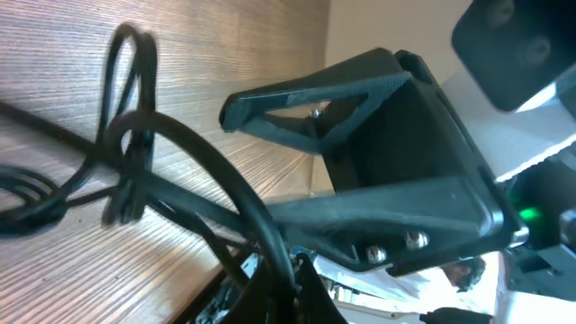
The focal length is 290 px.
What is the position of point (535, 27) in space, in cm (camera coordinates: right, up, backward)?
(7.8, 4.3, -9.1)

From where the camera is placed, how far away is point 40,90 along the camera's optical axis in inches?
8.81

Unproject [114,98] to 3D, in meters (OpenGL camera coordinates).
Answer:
(-0.169, 0.062, -0.281)

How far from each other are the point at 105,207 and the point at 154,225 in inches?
3.10

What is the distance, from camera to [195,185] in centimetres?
42.6

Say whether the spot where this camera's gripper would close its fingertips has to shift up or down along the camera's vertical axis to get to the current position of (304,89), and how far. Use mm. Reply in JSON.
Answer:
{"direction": "up", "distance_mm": 62}

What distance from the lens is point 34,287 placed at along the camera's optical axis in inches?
9.81

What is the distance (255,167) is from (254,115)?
1.559 feet

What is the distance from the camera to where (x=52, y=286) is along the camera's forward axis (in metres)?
0.263

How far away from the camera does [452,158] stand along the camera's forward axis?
0.112m

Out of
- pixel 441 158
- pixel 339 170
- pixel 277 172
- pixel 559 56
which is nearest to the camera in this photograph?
pixel 559 56

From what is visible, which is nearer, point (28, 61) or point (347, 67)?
point (347, 67)

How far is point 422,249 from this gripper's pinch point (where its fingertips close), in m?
0.057

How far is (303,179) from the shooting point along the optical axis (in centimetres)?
92.0

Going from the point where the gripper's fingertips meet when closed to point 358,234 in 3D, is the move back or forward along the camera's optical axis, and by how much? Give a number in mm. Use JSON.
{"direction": "forward", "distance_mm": 28}

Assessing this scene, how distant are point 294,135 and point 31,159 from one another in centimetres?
22.3

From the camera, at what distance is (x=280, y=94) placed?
11.0 cm

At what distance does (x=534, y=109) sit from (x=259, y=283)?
0.118 m

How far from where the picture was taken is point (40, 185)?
9.37 inches

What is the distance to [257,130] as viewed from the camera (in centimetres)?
12.9

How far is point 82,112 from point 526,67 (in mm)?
307

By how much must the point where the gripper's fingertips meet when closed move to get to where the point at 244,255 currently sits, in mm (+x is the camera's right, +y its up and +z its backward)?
(-88, -152, -492)

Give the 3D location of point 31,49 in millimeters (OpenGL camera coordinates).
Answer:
(-190, 84, -214)

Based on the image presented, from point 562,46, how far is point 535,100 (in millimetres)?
18

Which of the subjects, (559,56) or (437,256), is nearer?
(559,56)

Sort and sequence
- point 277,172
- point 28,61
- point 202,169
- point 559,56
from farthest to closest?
point 277,172, point 202,169, point 28,61, point 559,56
